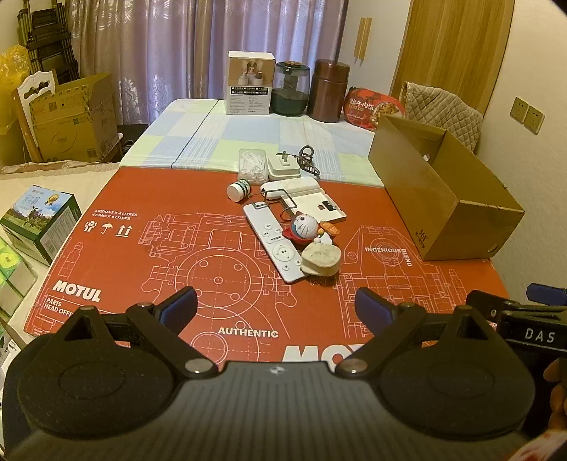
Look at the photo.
Operator: Reading the image from its top edge downward, does the white remote come before the brown canister?
Robot: No.
Operator: Suppose a sound pulse were emitted from the camera. Which would it hit later, the brown canister or the white remote?
Robot: The brown canister.
Operator: In a coordinate system for this image where y increases upward, would the brown canister get a higher y value than the white remote?
Robot: Yes.
Operator: Is a right pan the correct fix for the cardboard box at [455, 209] being off-centre?
Robot: Yes.
Operator: If the arm's fingers were set just wide enough for the white remote, would they be too wide for the cardboard box at [455, 209]?
Robot: No.
Operator: Would a positive result for the width of the white remote minus the width of the cardboard box at [455, 209] indicate a calculation mistake?
Robot: Yes.
